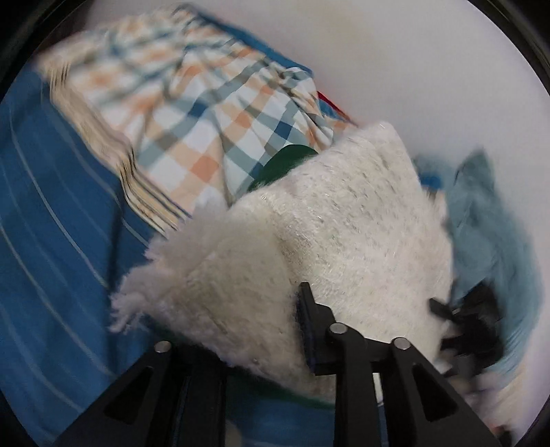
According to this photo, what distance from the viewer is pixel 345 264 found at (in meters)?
0.128

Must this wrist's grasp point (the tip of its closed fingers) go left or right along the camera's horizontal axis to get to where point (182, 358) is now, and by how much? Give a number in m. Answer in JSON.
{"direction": "left", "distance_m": 0.035}

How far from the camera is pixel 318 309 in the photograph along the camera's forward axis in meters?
0.094

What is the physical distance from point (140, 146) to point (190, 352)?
219mm

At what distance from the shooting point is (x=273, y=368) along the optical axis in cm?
8.1

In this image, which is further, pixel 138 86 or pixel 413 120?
pixel 413 120

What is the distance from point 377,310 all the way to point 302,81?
0.506 meters

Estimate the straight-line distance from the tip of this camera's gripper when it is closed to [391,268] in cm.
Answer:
9.4

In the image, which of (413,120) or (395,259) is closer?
(395,259)

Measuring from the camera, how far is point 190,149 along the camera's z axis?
22.2cm

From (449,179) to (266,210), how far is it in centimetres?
65.8

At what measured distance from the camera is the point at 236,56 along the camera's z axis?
1.160 feet

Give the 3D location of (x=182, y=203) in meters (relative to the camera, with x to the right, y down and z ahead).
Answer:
(-0.096, -0.030, 0.203)

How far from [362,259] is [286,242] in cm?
5.9

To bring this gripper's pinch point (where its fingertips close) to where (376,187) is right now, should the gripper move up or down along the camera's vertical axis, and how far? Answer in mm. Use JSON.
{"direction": "up", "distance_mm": 67}

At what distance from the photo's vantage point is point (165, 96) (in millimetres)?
217

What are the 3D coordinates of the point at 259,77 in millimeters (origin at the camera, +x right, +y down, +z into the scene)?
(-36, -332, 365)

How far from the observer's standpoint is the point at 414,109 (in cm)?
48.5

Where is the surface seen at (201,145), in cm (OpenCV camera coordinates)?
(-9.1, -10.6, 23.2)

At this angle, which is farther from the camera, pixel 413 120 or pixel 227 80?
pixel 413 120

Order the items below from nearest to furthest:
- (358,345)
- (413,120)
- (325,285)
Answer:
(358,345)
(325,285)
(413,120)

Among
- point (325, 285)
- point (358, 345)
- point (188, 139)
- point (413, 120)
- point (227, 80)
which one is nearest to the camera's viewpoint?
point (358, 345)

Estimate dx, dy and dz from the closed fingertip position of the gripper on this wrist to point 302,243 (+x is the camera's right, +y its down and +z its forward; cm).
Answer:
(1.5, -2.9, -1.5)

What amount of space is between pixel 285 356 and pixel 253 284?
0.036 meters

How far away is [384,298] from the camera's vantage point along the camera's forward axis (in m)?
0.142

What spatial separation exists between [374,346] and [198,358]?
69 mm

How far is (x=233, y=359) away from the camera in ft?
0.237
